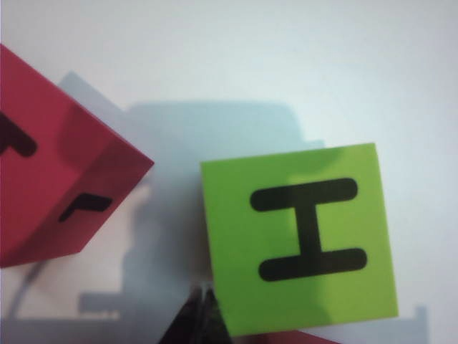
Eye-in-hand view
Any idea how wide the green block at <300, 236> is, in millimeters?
52mm
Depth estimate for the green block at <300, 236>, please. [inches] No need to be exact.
4in
